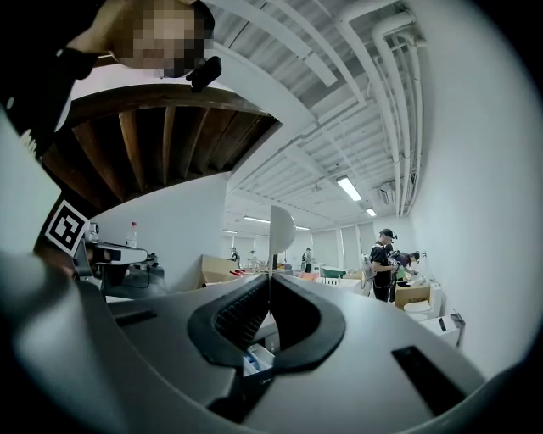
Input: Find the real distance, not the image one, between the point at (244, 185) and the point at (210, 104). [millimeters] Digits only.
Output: 2103
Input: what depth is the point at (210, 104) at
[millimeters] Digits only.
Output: 630
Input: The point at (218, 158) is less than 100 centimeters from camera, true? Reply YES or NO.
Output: NO
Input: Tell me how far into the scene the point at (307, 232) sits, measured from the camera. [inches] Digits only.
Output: 204.5
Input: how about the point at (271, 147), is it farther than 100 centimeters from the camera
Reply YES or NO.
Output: YES
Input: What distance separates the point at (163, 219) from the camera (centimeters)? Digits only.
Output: 129.8
